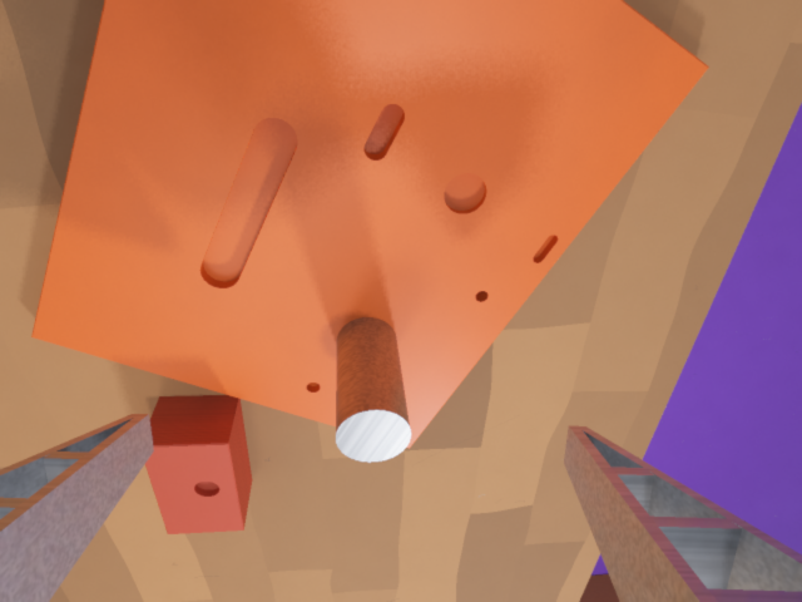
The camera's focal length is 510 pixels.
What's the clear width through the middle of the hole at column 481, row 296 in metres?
0.006

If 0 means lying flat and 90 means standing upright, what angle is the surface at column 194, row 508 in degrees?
0

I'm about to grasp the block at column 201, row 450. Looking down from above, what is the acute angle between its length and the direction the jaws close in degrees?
87

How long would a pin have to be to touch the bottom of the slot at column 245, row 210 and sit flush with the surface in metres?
0.005

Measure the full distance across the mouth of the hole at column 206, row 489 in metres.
0.011

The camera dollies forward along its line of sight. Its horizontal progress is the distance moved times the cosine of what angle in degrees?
56

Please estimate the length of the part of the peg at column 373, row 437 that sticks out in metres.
0.053

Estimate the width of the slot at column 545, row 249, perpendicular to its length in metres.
0.005

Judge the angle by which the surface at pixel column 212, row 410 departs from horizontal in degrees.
90

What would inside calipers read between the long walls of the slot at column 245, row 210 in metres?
0.014

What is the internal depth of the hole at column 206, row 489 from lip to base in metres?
0.004

